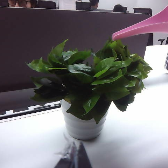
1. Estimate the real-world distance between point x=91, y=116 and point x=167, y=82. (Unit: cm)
The vector from point x=91, y=116 to point x=167, y=82 has a length of 70 centimetres.
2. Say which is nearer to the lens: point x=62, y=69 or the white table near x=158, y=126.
Comparing how far point x=62, y=69 and the white table near x=158, y=126 are from the camera, the nearer is point x=62, y=69.
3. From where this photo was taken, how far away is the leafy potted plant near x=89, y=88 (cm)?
The z-distance from the camera to the leafy potted plant near x=89, y=88 is 32 centimetres.
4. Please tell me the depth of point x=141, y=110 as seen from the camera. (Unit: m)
The range from the camera to point x=141, y=110 is 0.62 metres.
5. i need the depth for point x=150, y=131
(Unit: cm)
Point x=150, y=131 appears at a camera distance of 51 centimetres.
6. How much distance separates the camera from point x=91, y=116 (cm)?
Relative to the camera, point x=91, y=116 sits at a depth of 35 centimetres.
